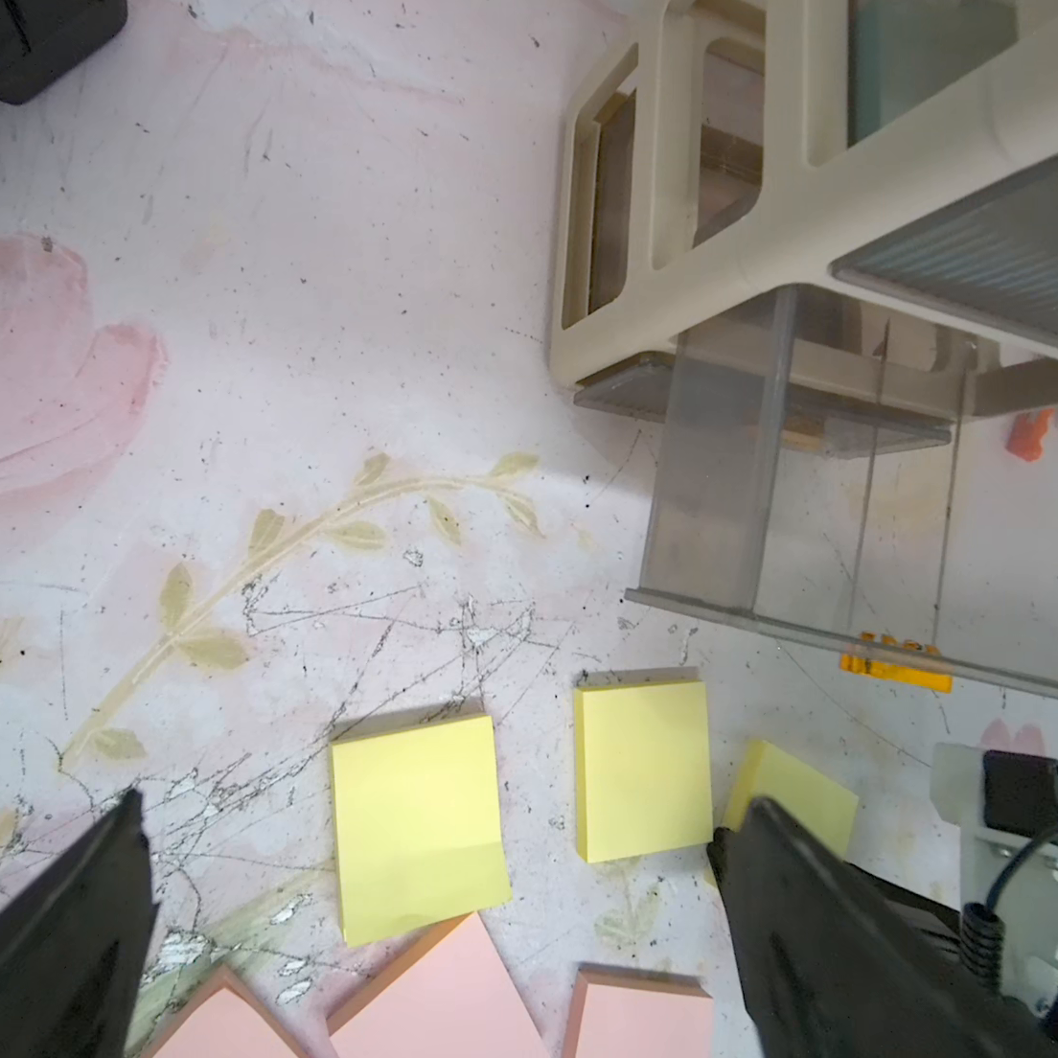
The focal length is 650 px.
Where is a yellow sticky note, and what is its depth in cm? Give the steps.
Location: (413, 780)
Endpoints: (337, 839), (500, 821)
Span in the image = √((500 - 337)² + (839 - 821)²) = 164 px
True span ≈ 7.6 cm
Distance = focal length · true span / span in the image = 650 · 7.6 / 164 = 30.1 cm
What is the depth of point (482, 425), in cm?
33.2
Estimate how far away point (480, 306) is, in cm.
33.9
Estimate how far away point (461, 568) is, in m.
0.321
